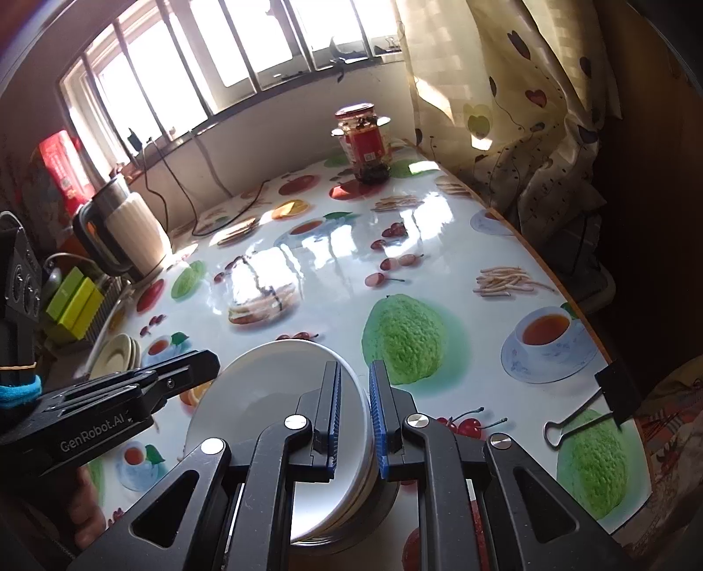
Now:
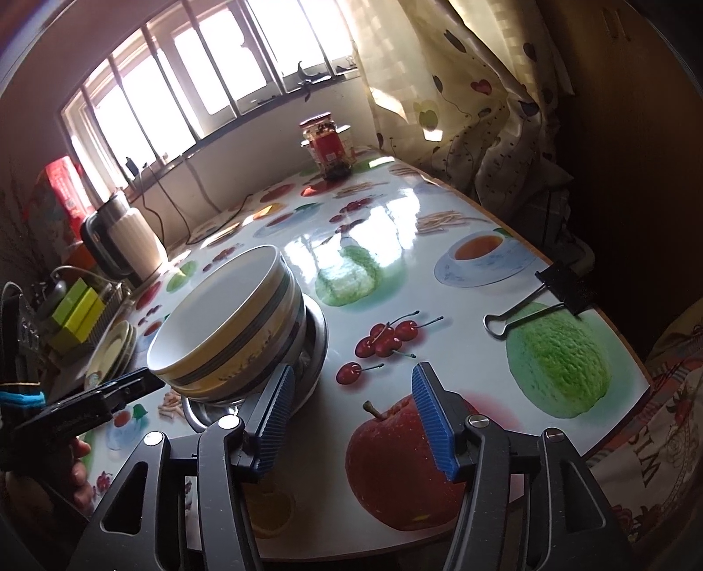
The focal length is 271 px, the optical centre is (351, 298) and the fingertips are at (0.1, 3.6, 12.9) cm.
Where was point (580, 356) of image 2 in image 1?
[612, 469]
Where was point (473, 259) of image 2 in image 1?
[540, 345]
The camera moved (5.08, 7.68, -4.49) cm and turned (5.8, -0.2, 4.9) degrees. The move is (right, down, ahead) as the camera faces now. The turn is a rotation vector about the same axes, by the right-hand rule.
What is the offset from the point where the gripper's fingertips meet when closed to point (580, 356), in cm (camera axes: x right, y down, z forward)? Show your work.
Same point in image 1: (612, 469)
Lens distortion: too large to triangulate
Depth ≈ 12.1 cm
Right of the camera ≈ 14.4 cm
Down from the camera ≈ 3.6 cm
From the fingertips = (right, down, depth) − fingertips = (14.4, 3.6, 12.1) − (0.1, 3.6, 12.9) = (14.3, 0.0, -0.8) cm
Would closing now pinch that exact spot? no
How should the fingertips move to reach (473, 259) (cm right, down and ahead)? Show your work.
Same point in image 1: (540, 345)
Lens distortion: too large to triangulate
Depth ≈ 21.8 cm
Right of the camera ≈ 10.7 cm
Down from the camera ≈ -3.5 cm
From the fingertips = (right, down, depth) − fingertips = (10.7, -3.5, 21.8) − (0.1, 3.6, 12.9) = (10.6, -7.1, 8.9) cm
Would closing now pinch that exact spot? no
